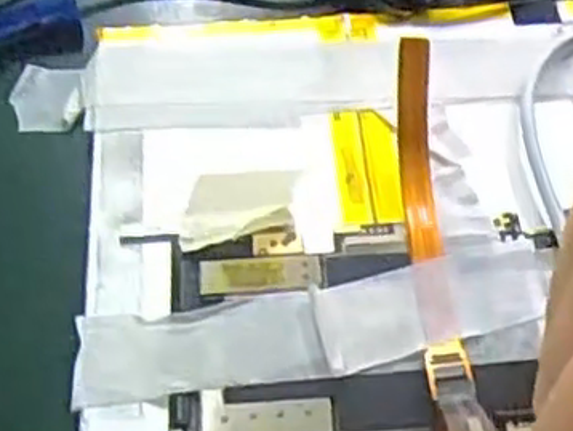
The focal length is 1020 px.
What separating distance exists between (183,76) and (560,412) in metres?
0.134

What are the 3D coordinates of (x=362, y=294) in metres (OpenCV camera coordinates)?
(0.016, 0.017, 0.220)

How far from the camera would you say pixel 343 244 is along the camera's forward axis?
0.229m

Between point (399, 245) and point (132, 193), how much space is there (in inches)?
2.50

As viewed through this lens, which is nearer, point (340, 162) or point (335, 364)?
point (335, 364)

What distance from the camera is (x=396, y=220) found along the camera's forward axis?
23.3 cm

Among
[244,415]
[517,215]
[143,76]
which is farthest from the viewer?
[143,76]

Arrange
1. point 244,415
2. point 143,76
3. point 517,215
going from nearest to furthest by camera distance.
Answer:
point 244,415, point 517,215, point 143,76

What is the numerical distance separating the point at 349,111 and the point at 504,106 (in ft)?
0.127

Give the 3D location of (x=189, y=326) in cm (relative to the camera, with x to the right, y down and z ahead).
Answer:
(-2.0, 2.3, 21.8)

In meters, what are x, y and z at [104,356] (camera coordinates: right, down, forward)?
(-0.038, 0.029, 0.217)

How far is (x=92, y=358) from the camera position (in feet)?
0.710

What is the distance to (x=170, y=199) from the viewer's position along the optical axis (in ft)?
0.781

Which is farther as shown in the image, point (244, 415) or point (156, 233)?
point (156, 233)

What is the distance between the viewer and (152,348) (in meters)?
0.217

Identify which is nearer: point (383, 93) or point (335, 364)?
point (335, 364)

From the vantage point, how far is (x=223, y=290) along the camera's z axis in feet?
0.730

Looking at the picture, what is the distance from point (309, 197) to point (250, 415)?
0.055 metres

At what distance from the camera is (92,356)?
216 mm

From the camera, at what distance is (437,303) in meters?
0.218

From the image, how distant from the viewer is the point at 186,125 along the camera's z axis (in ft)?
0.818

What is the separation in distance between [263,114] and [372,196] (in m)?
0.036

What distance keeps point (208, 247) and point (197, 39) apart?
6.6 cm
